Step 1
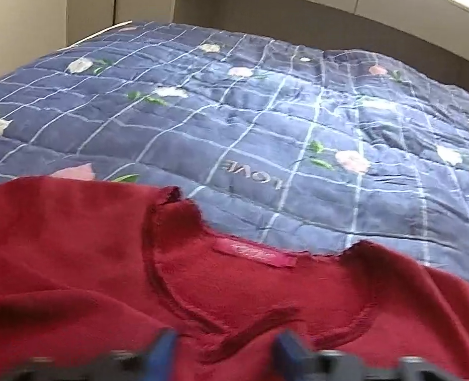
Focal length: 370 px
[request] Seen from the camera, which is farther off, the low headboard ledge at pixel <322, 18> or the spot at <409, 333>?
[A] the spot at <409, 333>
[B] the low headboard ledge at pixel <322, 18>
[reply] B
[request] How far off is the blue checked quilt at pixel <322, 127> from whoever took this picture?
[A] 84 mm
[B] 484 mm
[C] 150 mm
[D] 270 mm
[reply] B
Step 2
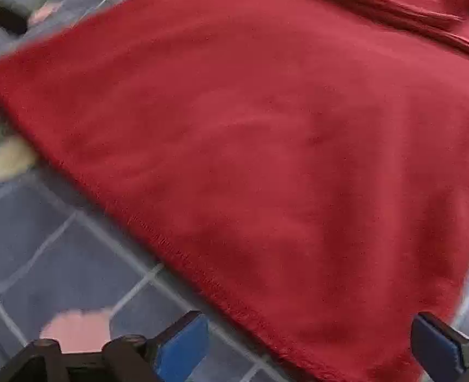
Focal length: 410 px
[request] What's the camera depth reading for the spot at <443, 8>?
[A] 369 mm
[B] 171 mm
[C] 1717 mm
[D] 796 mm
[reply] A
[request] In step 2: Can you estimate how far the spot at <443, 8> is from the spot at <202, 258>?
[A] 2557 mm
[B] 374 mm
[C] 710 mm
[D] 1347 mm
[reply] B
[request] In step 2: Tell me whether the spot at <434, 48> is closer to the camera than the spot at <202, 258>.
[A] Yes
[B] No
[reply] B
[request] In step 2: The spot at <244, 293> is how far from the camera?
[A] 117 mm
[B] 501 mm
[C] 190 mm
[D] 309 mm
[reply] C
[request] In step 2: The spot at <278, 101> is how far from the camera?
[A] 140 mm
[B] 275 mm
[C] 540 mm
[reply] B
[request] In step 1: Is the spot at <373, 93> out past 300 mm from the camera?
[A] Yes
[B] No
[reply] A
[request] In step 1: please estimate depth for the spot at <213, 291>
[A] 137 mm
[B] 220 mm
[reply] B
